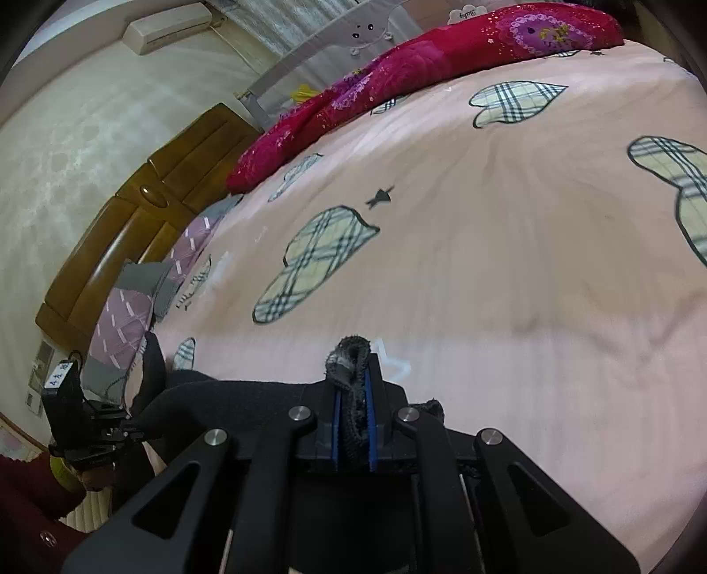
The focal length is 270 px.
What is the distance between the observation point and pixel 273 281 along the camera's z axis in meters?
0.388

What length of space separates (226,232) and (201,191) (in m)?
0.830

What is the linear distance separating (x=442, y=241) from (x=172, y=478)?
23.5cm

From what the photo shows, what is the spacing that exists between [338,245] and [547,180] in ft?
0.801

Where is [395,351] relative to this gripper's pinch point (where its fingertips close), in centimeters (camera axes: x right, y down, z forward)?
(2.9, 0.3, 6.0)

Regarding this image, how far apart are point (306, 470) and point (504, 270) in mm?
171

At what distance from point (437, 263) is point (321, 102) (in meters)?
0.793

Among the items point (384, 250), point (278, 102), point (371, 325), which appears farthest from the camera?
point (278, 102)

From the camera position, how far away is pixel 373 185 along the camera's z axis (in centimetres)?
36.9

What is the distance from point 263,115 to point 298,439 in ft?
7.141

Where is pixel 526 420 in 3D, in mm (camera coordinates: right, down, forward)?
(88, 63, 108)

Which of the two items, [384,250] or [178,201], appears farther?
[178,201]

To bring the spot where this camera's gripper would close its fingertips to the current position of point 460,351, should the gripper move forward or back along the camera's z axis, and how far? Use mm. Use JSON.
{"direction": "forward", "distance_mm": 29}

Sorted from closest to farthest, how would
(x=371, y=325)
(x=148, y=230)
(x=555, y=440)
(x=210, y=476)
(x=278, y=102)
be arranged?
(x=210, y=476) < (x=555, y=440) < (x=371, y=325) < (x=148, y=230) < (x=278, y=102)

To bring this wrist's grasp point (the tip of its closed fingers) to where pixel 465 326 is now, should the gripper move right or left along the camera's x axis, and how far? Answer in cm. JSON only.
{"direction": "right", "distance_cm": 7.2}

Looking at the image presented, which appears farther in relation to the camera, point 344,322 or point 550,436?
point 344,322

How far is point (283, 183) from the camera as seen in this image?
0.696 meters

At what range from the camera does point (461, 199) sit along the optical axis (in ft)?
0.784

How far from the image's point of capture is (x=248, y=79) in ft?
5.207

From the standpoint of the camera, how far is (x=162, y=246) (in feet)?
3.754

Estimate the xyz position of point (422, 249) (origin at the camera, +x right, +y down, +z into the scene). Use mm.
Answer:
(61, -41, 235)

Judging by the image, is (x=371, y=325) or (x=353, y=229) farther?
(x=353, y=229)

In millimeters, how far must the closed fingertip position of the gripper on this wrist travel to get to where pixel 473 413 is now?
70

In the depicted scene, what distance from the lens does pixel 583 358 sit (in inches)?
4.07

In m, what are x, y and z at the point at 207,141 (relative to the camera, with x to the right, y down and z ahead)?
(-0.920, -0.970, 1.360)

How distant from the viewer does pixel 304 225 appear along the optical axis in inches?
17.02

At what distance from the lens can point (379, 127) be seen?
19.80 inches
